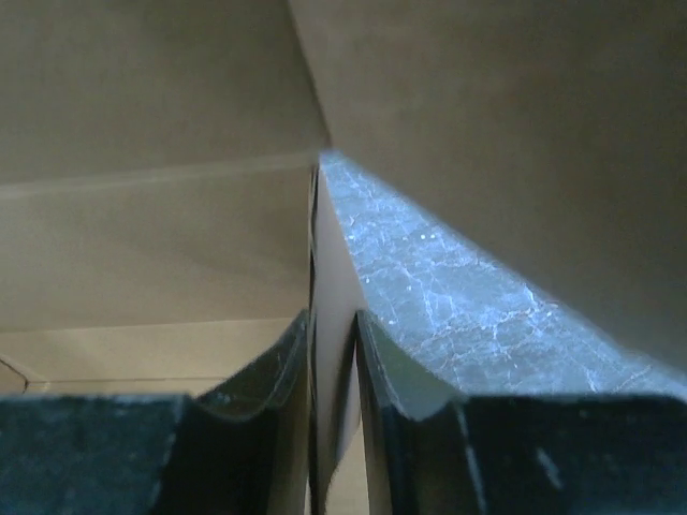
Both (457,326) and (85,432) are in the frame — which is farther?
(457,326)

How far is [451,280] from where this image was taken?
11.75 inches

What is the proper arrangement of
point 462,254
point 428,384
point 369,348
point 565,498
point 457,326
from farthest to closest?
point 462,254 > point 457,326 > point 369,348 > point 428,384 > point 565,498

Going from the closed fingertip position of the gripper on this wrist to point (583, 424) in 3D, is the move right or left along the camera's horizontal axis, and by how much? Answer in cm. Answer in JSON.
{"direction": "right", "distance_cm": 2.1}

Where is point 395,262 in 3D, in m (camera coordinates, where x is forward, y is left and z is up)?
(0.312, -0.040, -0.003)

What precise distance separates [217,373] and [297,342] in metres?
0.18

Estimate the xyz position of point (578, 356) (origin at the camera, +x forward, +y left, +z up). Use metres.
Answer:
(0.260, -0.148, -0.061)

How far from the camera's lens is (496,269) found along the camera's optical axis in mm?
298

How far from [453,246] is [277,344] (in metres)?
0.23

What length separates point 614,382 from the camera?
25.0cm

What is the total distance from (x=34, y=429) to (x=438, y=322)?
268mm

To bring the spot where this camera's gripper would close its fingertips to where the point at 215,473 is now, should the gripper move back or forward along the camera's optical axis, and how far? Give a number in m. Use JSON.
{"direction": "back", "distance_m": 0.111}

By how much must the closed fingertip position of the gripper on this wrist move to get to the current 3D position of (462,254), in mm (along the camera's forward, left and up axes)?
(159, -90, 24)

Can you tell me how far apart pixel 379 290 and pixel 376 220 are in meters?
0.06

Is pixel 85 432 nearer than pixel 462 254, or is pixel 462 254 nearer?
pixel 85 432

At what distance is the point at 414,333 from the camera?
0.28 meters

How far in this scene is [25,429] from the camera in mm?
32

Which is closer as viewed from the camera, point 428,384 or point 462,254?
point 428,384

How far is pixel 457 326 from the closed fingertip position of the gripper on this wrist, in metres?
0.16

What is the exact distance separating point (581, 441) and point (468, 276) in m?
0.28

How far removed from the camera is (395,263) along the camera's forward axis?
31.1 cm

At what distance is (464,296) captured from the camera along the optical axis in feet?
0.95

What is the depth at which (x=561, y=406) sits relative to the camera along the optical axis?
0.110 feet

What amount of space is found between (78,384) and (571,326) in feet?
1.08

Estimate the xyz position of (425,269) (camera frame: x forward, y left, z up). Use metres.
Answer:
(0.306, -0.061, -0.008)

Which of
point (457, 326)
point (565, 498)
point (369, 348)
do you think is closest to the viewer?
point (565, 498)

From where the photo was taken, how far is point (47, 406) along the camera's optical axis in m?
0.03
